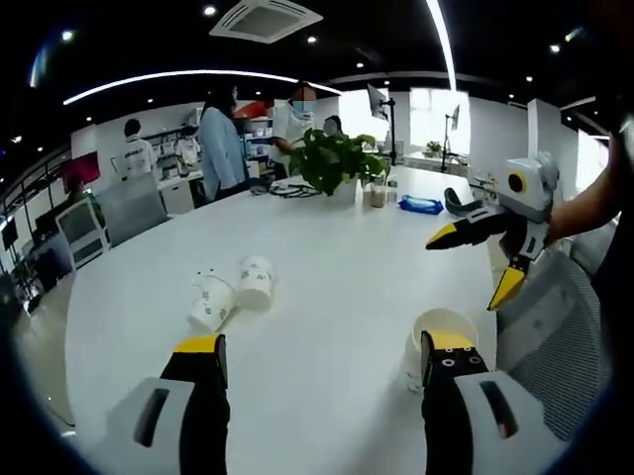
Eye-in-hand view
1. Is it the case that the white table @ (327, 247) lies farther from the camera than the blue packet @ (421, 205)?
no
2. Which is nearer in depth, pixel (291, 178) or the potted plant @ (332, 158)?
the potted plant @ (332, 158)
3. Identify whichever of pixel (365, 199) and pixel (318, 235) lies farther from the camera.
pixel (365, 199)
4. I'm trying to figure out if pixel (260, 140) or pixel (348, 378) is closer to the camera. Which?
pixel (348, 378)
